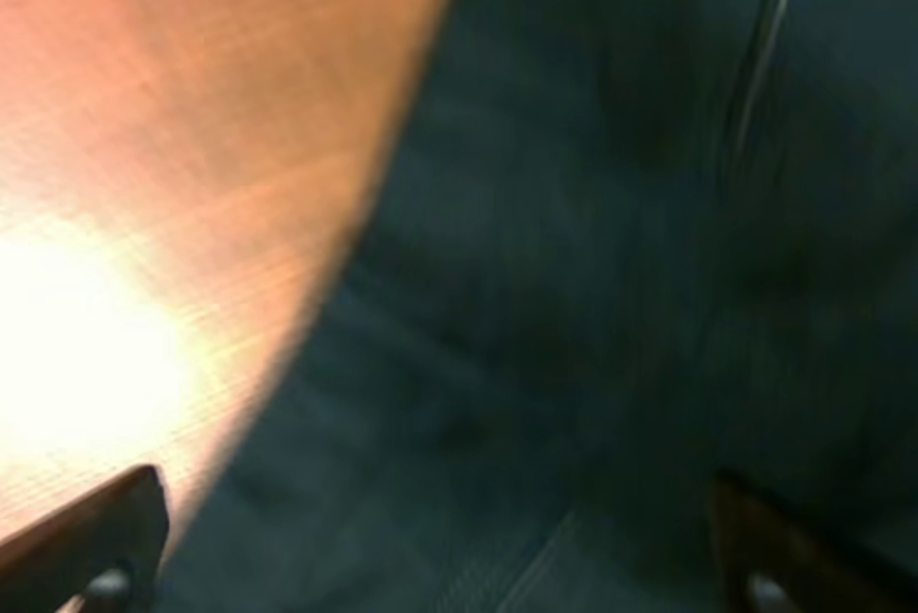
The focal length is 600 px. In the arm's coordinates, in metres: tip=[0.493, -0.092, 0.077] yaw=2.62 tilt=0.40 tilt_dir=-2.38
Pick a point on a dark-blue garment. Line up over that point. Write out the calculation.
Dark-blue garment: at (620, 317)
Where the gripper would land: (403, 372)
Error right in the image ~ 0.069 m
Error up in the image ~ 0.016 m
Image right, in the arm's axes = (cos(yaw), sin(yaw)) = (cos(2.62), sin(2.62)) = (-0.867, 0.498)
Image up, in the arm's axes = (-sin(yaw), cos(yaw)) = (-0.498, -0.867)
Move = error right * image right + error up * image up = 0.069 * (-0.867, 0.498) + 0.016 * (-0.498, -0.867) = (-0.068, 0.020) m
Goal = tip + move = (0.493, -0.092) + (-0.068, 0.020) = (0.425, -0.072) m
Length of the move = sqrt((-0.068)**2 + 0.020**2) = 0.071 m
Lined up before moving (within 0.02 m)? 0.071 >= 0.02, so no
